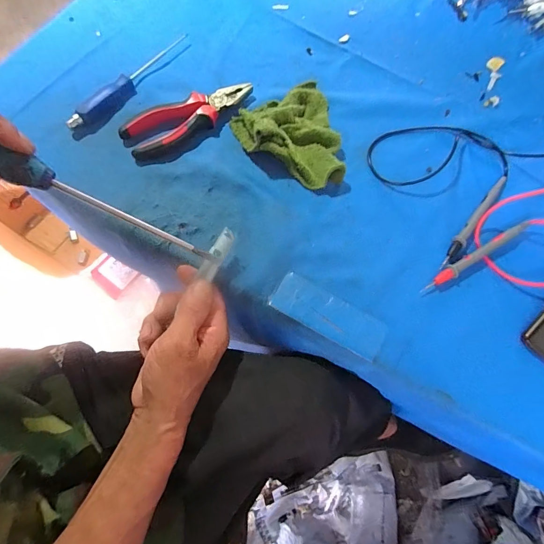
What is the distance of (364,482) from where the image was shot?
83.9 cm

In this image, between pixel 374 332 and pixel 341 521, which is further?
pixel 341 521

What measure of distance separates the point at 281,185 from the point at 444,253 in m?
0.189

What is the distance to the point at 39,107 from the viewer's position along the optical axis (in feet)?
1.344

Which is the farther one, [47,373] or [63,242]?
[63,242]

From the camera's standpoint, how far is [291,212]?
0.381 metres

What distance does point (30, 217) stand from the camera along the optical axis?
1008 mm

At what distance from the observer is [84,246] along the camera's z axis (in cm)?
102.0

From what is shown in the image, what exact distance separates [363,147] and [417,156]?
65 millimetres

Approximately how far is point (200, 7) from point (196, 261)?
1.240 ft

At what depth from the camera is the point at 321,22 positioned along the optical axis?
0.485m

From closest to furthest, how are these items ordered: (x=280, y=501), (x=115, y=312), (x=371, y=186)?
(x=371, y=186), (x=280, y=501), (x=115, y=312)

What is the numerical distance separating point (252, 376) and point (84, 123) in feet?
1.108

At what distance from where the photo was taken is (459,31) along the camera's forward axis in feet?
1.630

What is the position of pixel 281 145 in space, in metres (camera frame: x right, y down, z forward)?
(0.010, -0.140, 0.387)

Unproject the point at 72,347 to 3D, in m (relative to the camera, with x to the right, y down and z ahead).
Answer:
(-0.223, 0.085, 0.393)

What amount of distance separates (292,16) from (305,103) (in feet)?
0.541

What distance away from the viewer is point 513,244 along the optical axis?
377mm

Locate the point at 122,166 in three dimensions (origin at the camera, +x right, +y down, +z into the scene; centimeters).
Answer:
(-16.8, -11.9, 39.4)

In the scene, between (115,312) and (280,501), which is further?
(115,312)

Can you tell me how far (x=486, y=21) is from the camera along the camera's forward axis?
0.503 meters

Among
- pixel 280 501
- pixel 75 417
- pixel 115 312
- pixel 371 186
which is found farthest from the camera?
pixel 115 312

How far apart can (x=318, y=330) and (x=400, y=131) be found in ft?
0.872
